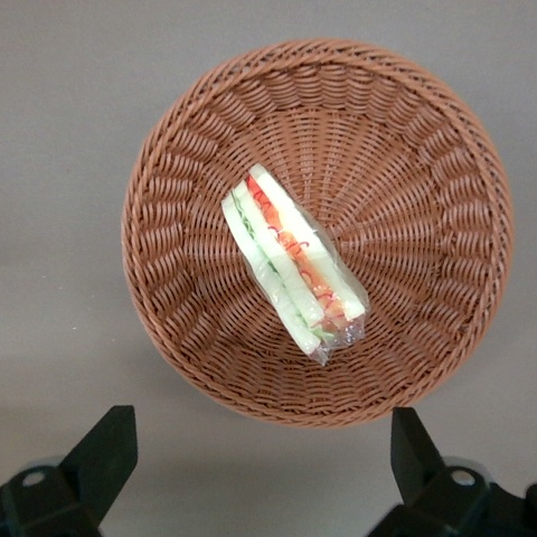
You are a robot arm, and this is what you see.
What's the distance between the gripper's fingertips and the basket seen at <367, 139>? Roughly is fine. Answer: The basket seen at <367, 139> is 25 cm away.
